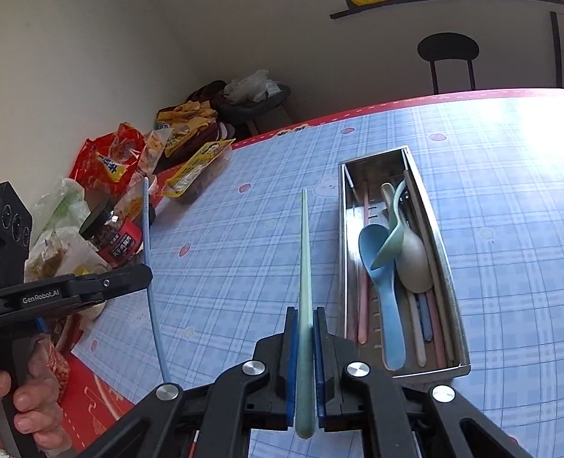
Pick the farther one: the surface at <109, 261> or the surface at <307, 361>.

The surface at <109, 261>

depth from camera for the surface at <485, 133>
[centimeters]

32.9 cm

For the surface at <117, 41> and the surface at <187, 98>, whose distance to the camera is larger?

The surface at <187, 98>

